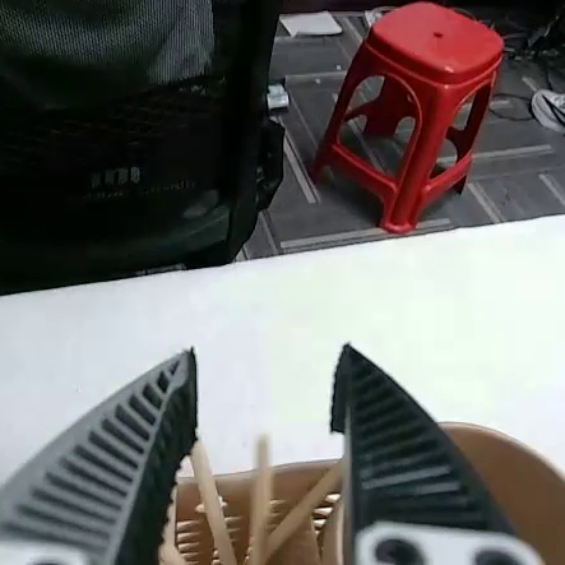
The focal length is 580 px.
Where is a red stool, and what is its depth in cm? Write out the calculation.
Pixel: (438, 58)
Edge pixels: (379, 198), (450, 10)
Size in the image = √((450 - 379)² + (198 - 10)²) = 201 px
Actual size ≈ 46.0 cm
Depth = focal length × actual size / size in the image = 580 × 46.0 / 201 = 132.7 cm
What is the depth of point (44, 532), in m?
0.084
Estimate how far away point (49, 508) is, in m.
0.088
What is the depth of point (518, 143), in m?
1.782
